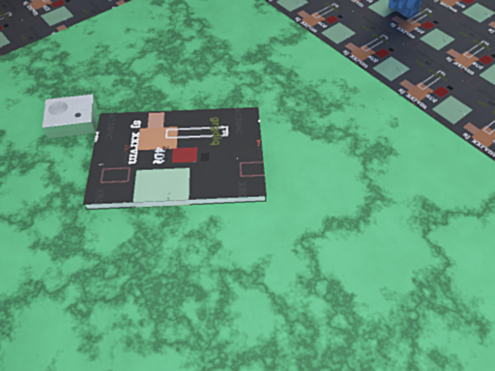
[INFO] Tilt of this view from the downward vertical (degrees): 35 deg
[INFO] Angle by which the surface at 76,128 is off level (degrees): 88 deg
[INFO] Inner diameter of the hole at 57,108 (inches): 1.0 in
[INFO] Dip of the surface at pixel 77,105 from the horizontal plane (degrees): 0 deg
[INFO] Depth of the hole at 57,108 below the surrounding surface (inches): 0.3 in
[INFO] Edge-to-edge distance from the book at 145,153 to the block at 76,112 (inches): 0.2 in
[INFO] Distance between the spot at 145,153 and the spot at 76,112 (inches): 4.6 in
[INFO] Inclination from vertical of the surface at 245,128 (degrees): 90 deg
